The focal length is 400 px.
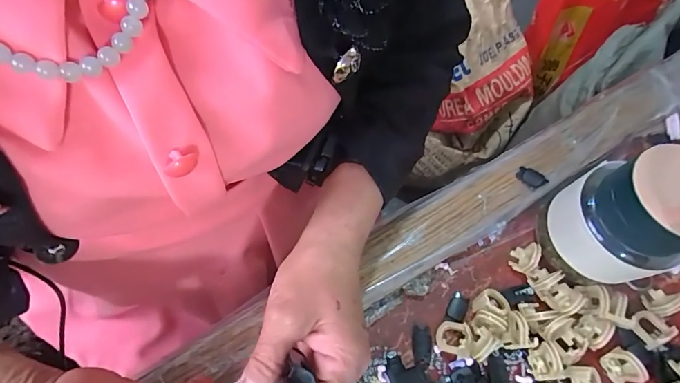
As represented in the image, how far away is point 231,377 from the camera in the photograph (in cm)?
26.3

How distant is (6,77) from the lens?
13.7 cm

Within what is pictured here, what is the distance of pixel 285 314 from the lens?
0.20m

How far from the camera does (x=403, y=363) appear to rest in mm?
286

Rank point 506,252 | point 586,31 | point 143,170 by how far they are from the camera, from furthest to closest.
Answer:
1. point 586,31
2. point 506,252
3. point 143,170

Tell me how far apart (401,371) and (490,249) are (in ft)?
0.40

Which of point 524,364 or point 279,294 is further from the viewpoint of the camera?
point 524,364

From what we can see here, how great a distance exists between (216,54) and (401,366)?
0.24 metres

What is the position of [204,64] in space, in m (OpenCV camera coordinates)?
(-0.055, -0.051, 0.161)

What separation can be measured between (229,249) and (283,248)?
0.185ft

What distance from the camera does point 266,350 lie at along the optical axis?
201 mm

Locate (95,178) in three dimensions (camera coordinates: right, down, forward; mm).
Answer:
(-99, -5, 160)

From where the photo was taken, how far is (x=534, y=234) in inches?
12.80

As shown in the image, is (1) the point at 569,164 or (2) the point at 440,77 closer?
(2) the point at 440,77

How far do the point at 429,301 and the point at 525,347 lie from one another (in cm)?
7.1

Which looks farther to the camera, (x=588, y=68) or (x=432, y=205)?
(x=588, y=68)

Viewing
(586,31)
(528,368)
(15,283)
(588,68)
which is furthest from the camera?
(586,31)

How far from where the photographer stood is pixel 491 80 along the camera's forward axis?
0.81m

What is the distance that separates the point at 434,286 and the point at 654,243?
141mm

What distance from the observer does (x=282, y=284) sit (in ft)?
0.69

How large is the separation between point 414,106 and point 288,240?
0.15 meters

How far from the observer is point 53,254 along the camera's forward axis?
0.706 feet

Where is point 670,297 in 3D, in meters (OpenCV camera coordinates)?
(0.246, 0.079, 0.296)
